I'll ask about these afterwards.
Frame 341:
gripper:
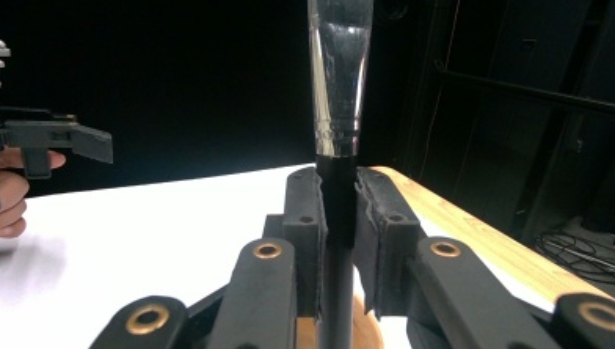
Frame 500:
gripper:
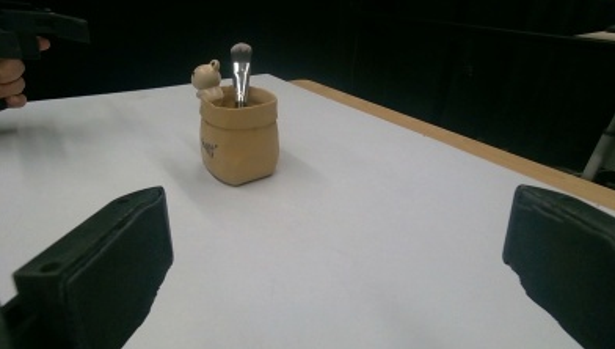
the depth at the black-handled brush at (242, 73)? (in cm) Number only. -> 34.8
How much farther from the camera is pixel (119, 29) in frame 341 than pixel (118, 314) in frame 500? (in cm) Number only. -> 59.5
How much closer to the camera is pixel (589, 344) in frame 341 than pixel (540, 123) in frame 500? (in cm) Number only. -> 174.9
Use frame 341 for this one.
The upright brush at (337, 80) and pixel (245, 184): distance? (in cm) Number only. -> 41.9
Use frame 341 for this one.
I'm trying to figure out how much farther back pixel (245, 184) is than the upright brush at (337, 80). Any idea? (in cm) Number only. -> 40.6
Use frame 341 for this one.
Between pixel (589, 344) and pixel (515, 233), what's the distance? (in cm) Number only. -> 161.4
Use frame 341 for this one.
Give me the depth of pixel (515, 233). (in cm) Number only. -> 141.7
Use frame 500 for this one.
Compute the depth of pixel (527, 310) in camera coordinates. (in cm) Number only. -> 21.7
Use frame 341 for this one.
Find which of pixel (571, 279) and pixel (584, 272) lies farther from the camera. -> pixel (584, 272)
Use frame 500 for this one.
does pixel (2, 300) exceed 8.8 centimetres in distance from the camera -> Yes
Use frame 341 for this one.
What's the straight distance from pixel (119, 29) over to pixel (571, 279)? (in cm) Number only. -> 82.0
